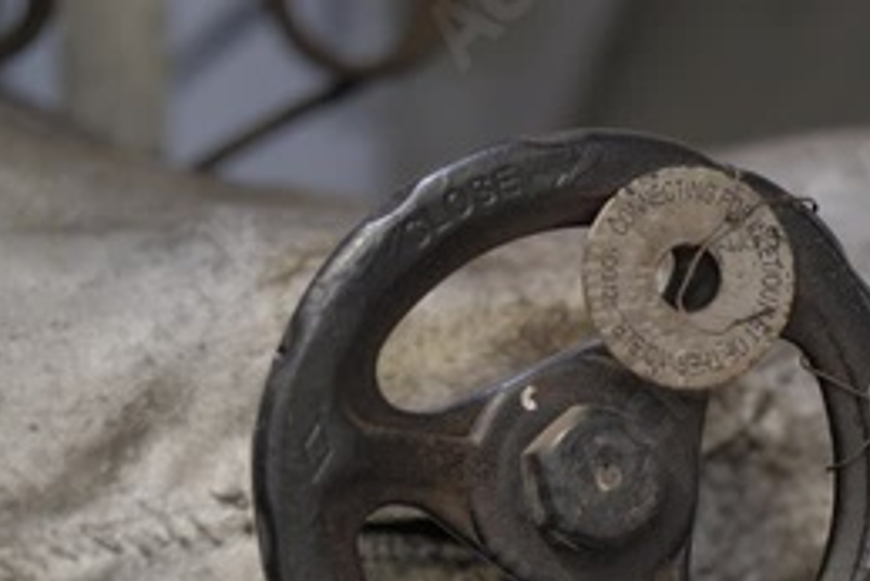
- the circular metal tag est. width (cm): 4.7
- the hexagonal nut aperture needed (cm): 3.0
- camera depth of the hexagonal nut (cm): 74.9
